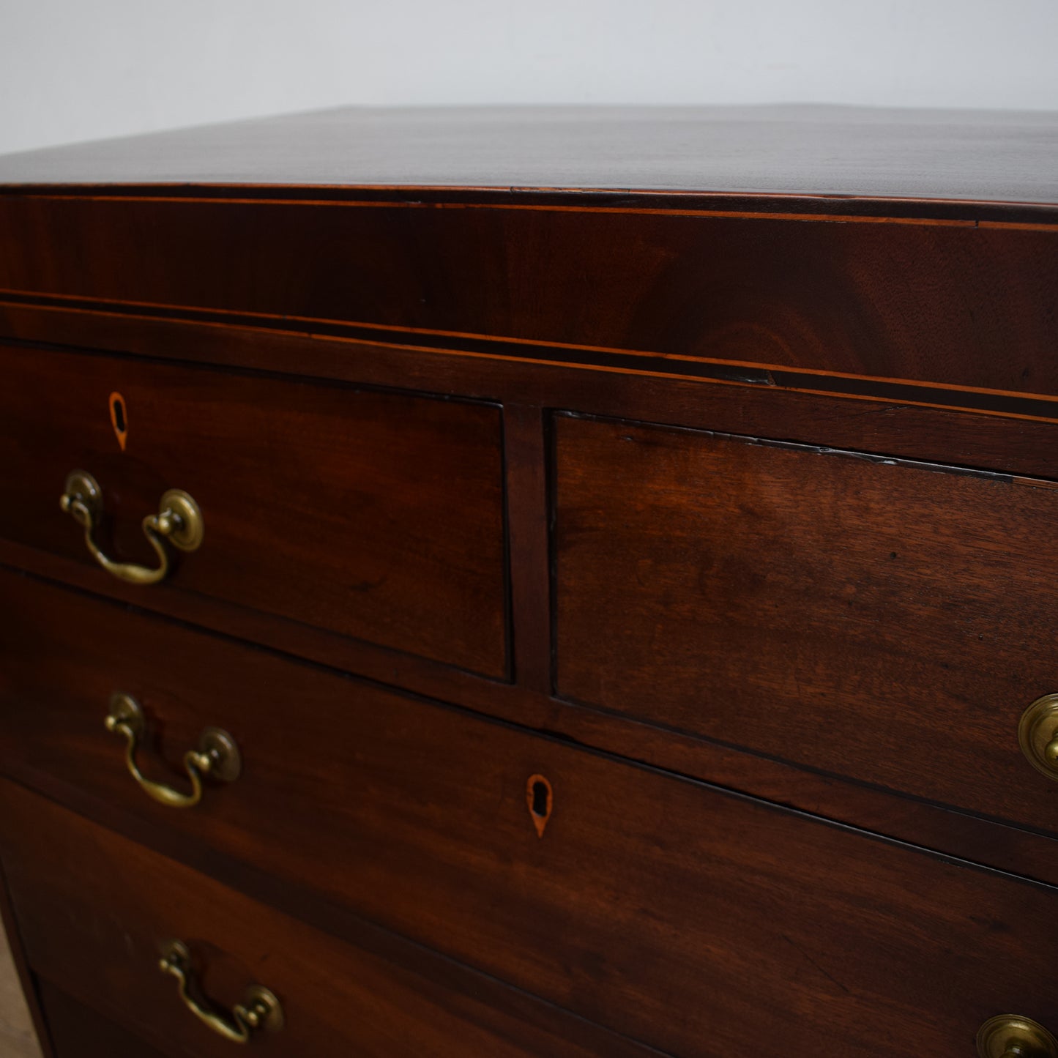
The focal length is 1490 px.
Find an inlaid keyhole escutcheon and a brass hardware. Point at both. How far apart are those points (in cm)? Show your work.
Inlaid keyhole escutcheon: pixel (539, 802), depth ≈ 88.1 cm
Brass hardware: pixel (154, 526), depth ≈ 94.0 cm
Difference in the image plane ≈ 29.3 cm
Depth difference = 94.0 − 88.1 = 5.9 cm
Straight-line distance = √(difference in the image plane² + depth difference²) = √(29.3² + 5.9²) = 29.9 cm
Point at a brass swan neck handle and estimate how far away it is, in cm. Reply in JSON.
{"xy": [195, 761], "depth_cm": 99.2}
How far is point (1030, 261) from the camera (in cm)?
66.9
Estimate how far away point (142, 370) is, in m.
0.922
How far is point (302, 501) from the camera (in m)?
0.892
